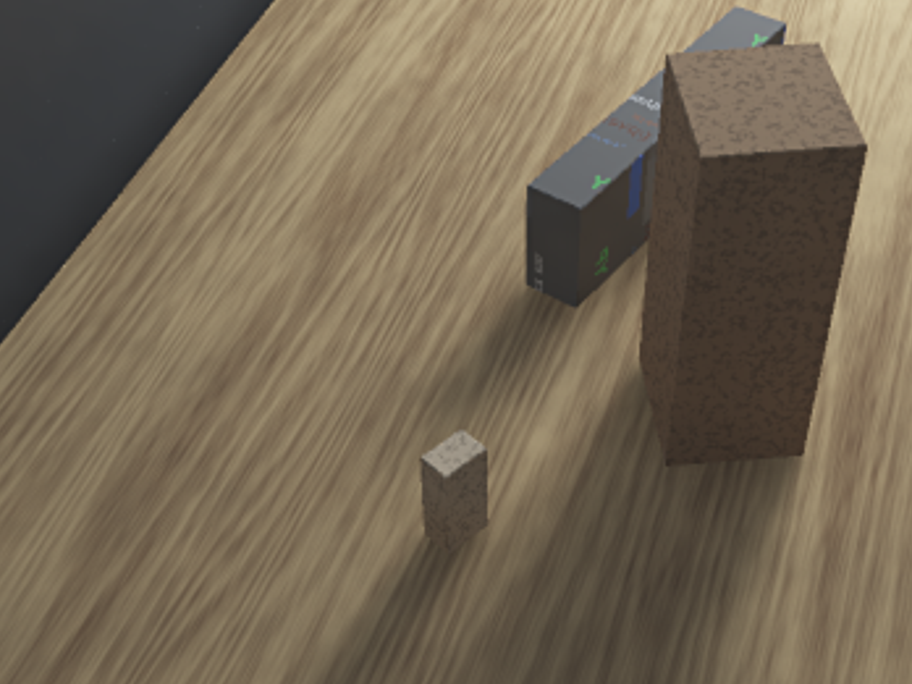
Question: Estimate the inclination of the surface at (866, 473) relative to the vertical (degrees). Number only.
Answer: 90

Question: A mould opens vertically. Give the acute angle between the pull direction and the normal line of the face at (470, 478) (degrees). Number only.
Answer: 89

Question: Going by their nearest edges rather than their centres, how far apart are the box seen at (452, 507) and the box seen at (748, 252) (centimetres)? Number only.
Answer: 10.5

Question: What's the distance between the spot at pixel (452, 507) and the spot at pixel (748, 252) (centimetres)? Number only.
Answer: 19.2

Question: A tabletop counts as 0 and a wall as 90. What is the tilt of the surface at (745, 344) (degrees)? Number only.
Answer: 90

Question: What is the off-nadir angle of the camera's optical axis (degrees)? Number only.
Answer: 46

